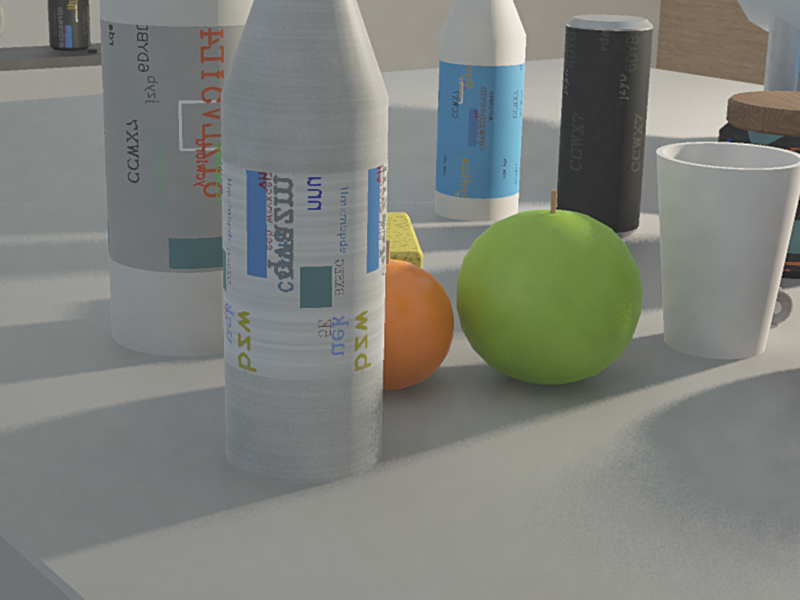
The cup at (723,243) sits 26 inches from the camera.
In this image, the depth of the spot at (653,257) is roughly 34 inches.
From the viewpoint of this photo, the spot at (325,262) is 20 inches away.
